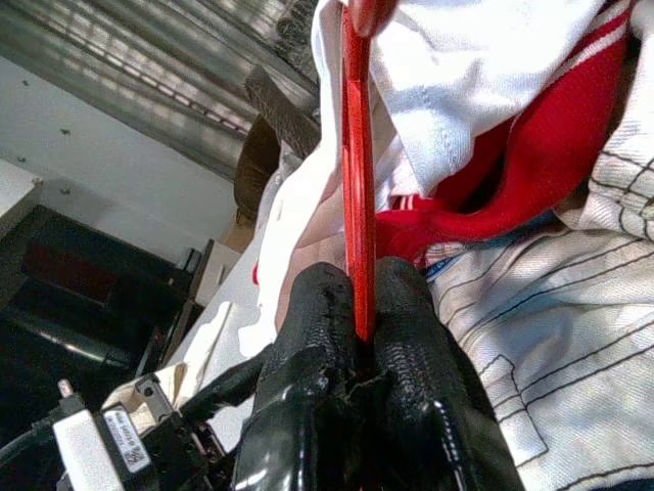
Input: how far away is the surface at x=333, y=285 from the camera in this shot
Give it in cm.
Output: 7.7
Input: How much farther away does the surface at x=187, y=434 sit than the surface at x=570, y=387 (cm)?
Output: 8.3
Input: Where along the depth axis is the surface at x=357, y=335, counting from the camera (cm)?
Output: 6.9
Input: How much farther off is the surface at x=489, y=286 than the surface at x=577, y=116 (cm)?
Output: 5.6
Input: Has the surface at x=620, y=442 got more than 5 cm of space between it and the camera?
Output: Yep.
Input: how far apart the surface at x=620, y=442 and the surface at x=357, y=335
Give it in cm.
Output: 9.8
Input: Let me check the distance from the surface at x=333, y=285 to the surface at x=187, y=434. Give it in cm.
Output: 18.0
